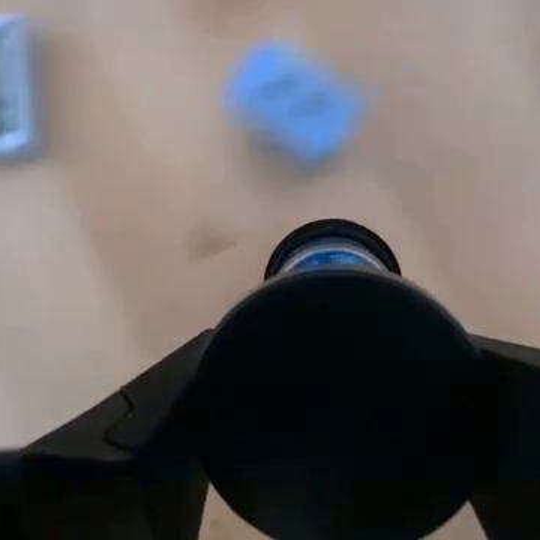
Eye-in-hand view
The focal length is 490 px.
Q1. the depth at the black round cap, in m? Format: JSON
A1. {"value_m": 0.075}

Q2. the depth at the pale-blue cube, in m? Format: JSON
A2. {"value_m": 0.235}

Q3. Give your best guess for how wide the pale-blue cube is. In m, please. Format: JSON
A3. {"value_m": 0.064}

